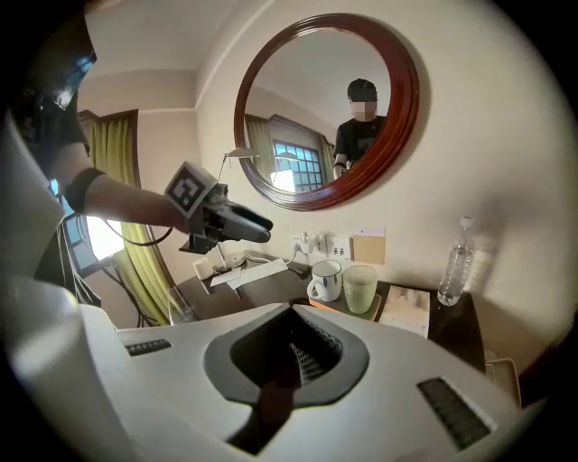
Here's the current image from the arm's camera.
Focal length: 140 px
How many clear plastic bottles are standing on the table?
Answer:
There is one clear plastic bottle on the table.
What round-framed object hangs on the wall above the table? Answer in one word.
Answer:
Mirror
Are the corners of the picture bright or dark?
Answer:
The corners of the picture are dark.
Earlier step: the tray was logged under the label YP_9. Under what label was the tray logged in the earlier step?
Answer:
The tray was logged under the label YP_9.
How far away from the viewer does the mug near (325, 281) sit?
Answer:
roughly 12.3 inches
